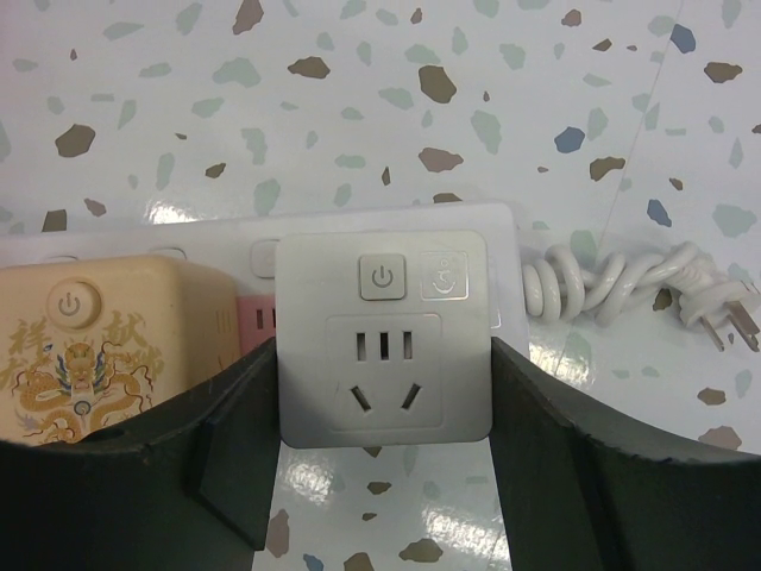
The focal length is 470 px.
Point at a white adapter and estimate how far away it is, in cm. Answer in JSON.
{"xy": [384, 339], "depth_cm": 12.6}
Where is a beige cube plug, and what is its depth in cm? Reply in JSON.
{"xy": [107, 338], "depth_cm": 12.6}
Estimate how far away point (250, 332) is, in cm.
18.3
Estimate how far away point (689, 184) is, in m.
0.23
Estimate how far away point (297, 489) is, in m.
0.21
